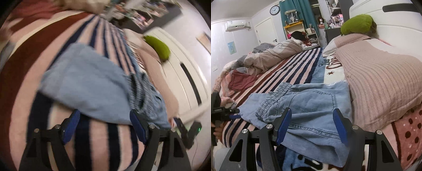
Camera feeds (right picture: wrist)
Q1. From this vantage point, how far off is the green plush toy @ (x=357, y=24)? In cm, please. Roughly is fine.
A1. 54 cm

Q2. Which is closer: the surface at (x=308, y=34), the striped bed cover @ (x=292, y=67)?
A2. the striped bed cover @ (x=292, y=67)

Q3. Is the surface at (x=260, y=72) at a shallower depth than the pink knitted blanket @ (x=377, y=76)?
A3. no

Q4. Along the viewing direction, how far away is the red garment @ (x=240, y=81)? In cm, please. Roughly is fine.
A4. 57 cm

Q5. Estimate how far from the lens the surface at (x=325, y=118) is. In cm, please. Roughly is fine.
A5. 17 cm

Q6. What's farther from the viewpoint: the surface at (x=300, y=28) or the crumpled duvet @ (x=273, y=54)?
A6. the surface at (x=300, y=28)

